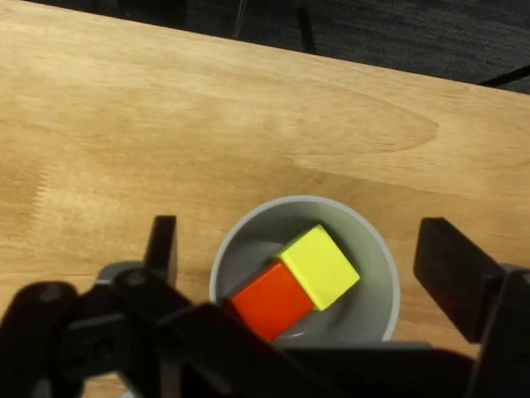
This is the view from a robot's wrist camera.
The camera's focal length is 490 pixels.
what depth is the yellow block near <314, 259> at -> 9.4 in.
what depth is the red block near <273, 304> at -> 9.4 in.
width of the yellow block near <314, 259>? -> 1.0 in.
